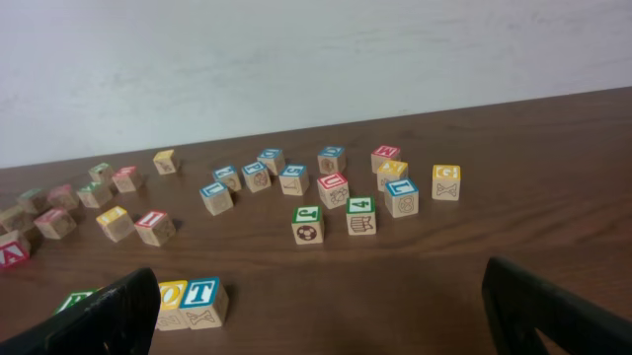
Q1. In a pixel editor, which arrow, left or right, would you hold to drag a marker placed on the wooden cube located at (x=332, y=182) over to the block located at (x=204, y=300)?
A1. Left.

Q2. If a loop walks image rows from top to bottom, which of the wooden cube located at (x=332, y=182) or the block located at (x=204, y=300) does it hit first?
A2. The wooden cube.

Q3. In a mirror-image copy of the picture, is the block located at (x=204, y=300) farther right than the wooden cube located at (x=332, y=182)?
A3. Yes.

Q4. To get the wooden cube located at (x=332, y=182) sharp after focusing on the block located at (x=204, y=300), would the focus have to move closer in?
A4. No.

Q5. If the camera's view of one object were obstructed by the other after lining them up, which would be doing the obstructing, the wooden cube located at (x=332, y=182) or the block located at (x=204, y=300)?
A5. The block.

